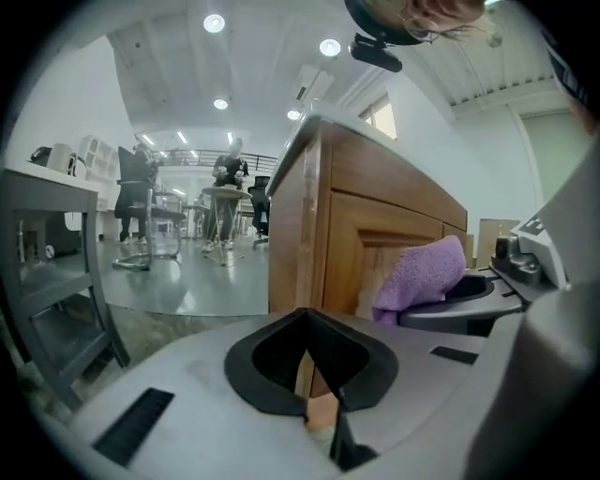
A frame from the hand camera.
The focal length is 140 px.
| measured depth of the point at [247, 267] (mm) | 1090 |
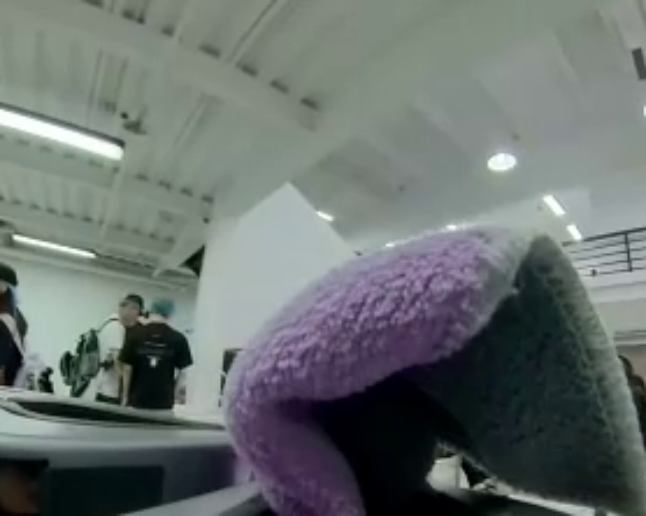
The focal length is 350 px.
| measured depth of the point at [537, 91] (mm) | 4072 |
